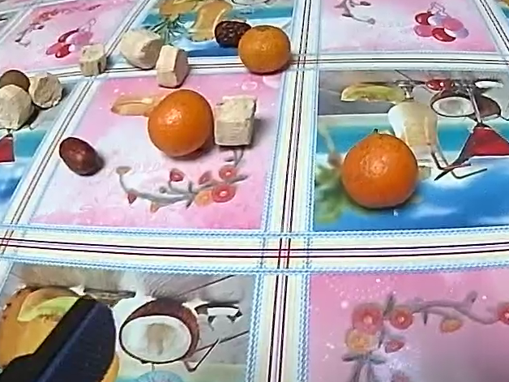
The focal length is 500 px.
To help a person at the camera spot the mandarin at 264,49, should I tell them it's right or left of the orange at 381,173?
left
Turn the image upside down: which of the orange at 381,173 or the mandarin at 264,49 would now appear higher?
the orange
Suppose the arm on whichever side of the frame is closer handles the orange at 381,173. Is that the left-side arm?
no
